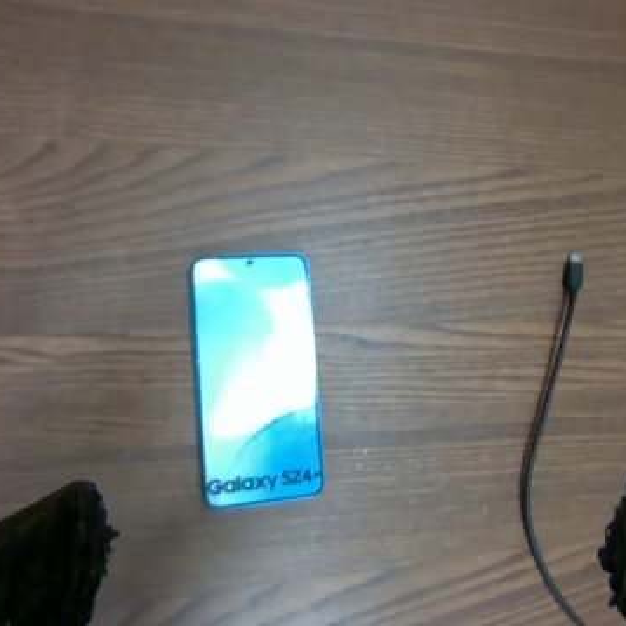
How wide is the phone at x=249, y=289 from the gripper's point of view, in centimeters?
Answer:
It's about 7.4 cm across.
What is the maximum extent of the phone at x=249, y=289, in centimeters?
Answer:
That's around 15.7 cm.
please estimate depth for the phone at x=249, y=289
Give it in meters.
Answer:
0.366 m from the camera.
